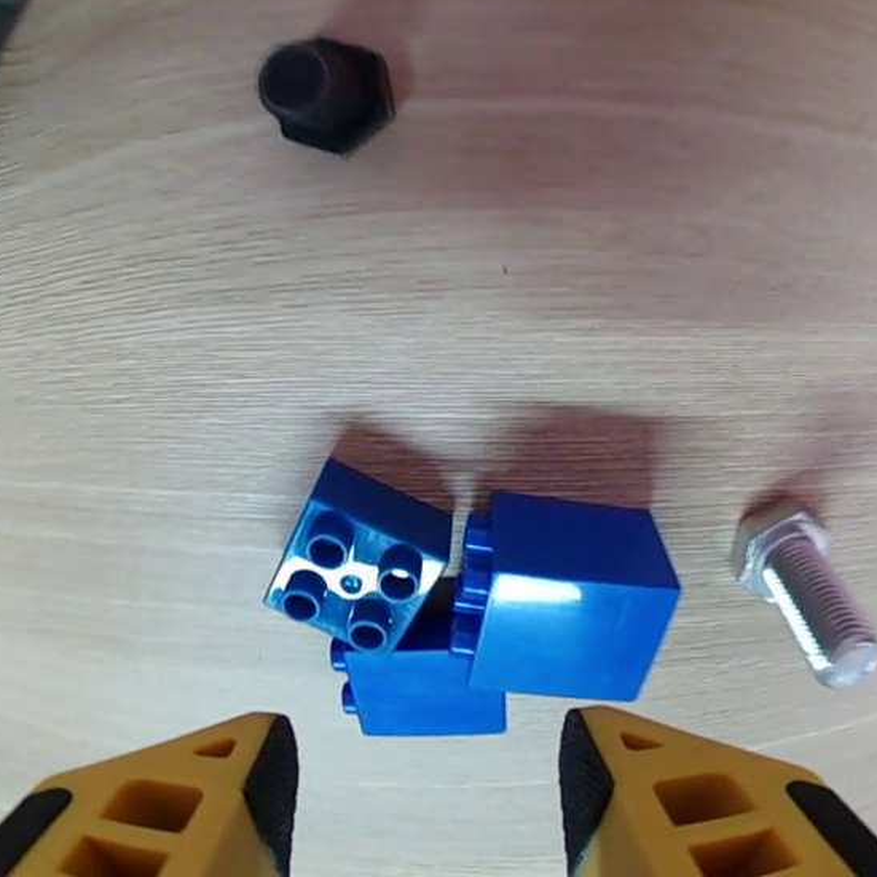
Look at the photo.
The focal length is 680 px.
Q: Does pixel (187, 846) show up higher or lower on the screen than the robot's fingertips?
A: lower
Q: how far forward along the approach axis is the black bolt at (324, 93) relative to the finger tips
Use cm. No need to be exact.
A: approx. 5 cm
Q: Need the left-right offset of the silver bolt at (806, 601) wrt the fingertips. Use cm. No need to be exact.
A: right: 8 cm
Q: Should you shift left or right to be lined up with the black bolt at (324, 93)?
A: left
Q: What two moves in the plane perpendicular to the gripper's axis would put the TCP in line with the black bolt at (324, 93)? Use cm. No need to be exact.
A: left: 2 cm, up: 8 cm
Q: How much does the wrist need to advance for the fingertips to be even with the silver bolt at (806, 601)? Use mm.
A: approx. 31 mm
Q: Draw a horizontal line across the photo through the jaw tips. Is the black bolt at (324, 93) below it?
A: no
